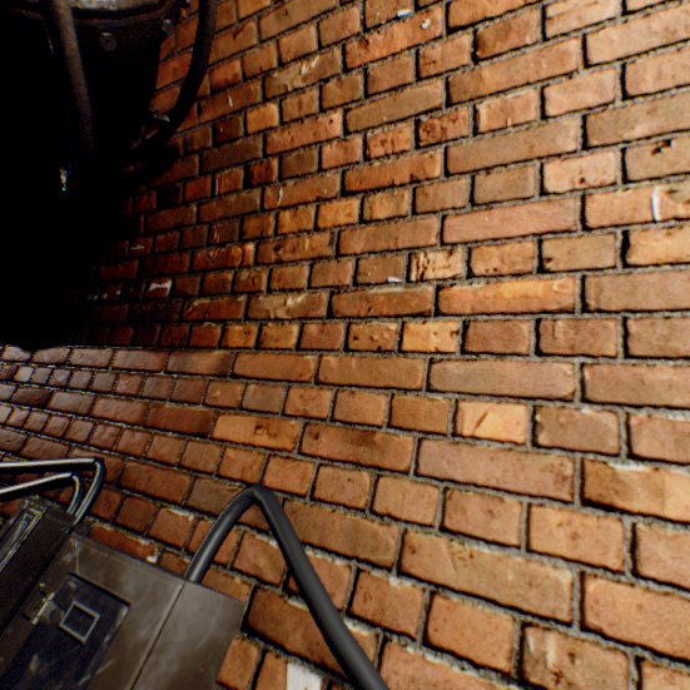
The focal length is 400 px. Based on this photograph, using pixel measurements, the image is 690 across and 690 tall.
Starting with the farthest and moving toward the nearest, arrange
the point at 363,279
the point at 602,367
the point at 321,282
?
the point at 321,282 > the point at 363,279 > the point at 602,367

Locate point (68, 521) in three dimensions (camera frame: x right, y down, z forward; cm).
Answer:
(-77, 49, 116)

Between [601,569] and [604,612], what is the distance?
61 mm

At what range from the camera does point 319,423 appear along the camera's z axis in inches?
40.3

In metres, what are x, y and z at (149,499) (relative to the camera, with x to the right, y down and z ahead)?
(-0.56, 0.44, 1.17)

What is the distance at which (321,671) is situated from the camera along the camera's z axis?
751 mm

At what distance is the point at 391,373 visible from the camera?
0.97m

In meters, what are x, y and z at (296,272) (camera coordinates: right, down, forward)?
(-0.15, -0.22, 1.22)

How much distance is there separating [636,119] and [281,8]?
1105 mm

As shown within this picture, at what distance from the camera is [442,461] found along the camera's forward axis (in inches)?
33.0

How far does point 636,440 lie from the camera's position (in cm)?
70

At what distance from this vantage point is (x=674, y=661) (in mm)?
561

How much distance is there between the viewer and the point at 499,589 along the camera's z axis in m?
0.70

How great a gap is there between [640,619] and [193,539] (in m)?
0.94

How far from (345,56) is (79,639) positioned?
153cm

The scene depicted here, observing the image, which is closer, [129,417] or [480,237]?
[480,237]

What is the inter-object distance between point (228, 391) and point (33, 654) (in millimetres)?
663

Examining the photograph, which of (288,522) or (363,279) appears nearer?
(288,522)

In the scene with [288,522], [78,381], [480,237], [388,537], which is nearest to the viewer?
[388,537]

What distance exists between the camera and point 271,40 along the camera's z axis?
1.30 metres

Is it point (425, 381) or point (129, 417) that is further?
point (129, 417)

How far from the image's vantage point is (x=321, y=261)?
1.18 meters

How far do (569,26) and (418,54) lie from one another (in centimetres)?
36
